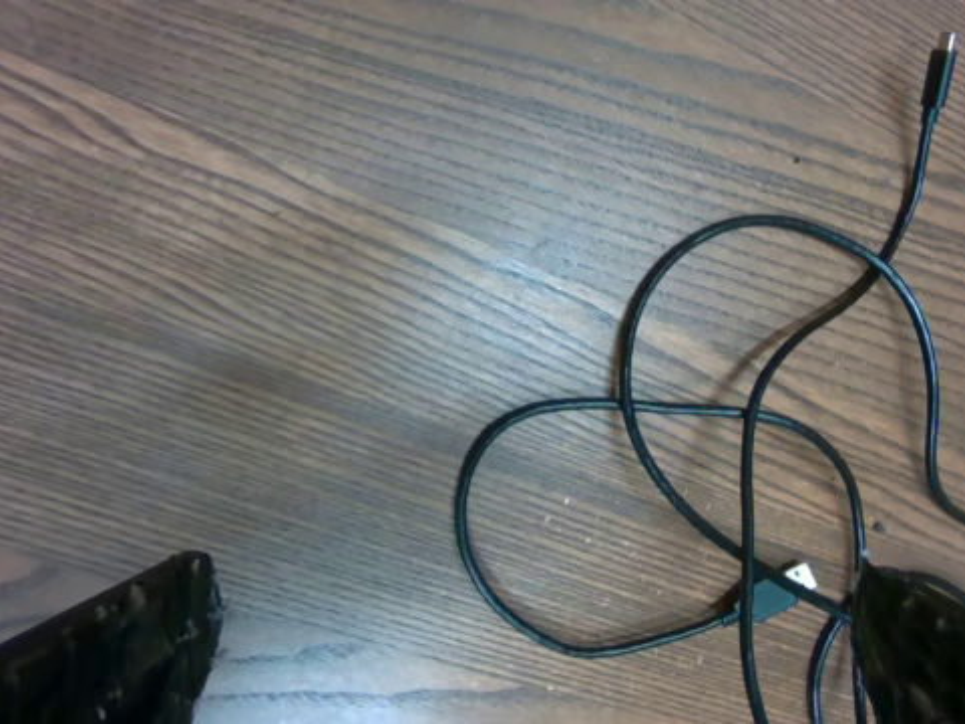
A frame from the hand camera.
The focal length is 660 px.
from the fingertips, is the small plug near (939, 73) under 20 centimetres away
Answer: nope
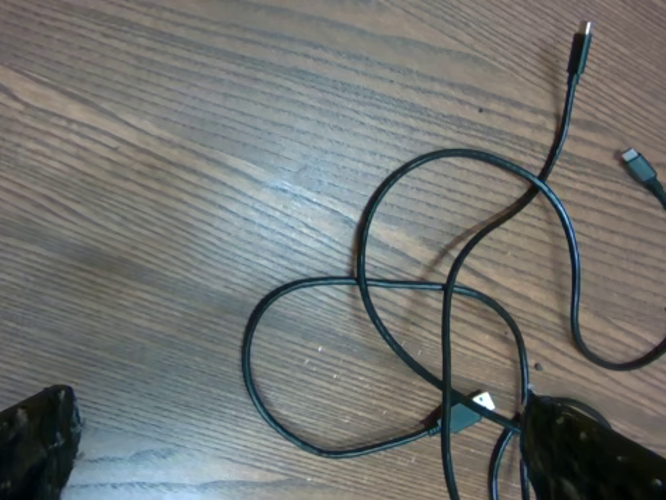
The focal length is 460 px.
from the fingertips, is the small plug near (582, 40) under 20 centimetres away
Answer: nope
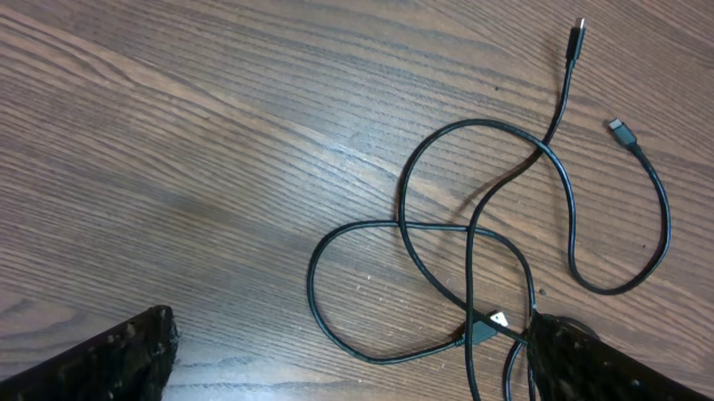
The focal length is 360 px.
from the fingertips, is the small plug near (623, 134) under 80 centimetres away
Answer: yep
